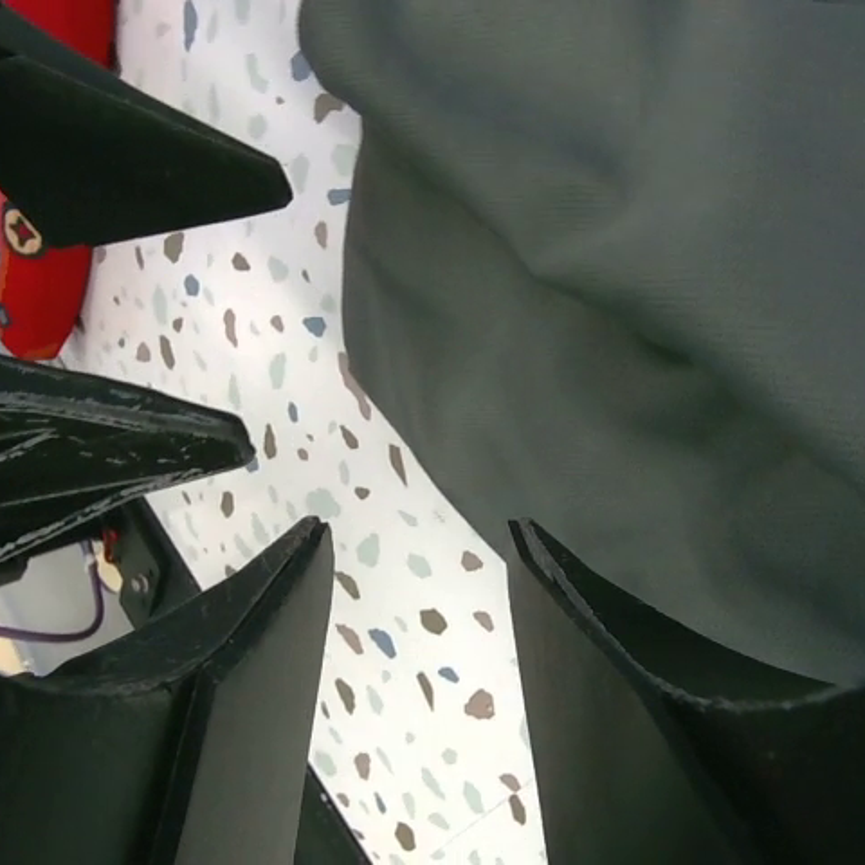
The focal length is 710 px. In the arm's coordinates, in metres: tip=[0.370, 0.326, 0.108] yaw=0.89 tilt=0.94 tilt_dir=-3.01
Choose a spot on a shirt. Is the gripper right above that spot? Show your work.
Shirt: at (700, 305)
Where the gripper would land: (593, 458)
Offset right in the picture ≈ 0.034 m
Offset up in the picture ≈ 0.045 m
Picture right, in the arm's axes = (cos(yaw), sin(yaw)) = (cos(0.89), sin(0.89)) = (0.629, 0.777)
Picture up, in the arm's axes = (-sin(yaw), cos(yaw)) = (-0.777, 0.629)
Move = offset right × picture right + offset up × picture up = 0.034 × (0.629, 0.777) + 0.045 × (-0.777, 0.629) = (-0.014, 0.055) m
New position = tip + move = (0.370, 0.326) + (-0.014, 0.055) = (0.356, 0.381) m
Length of the move = √((-0.014)² + 0.055²) = 0.057 m
Lined up (within 0.02 m)? 0.057 ≥ 0.02, so no
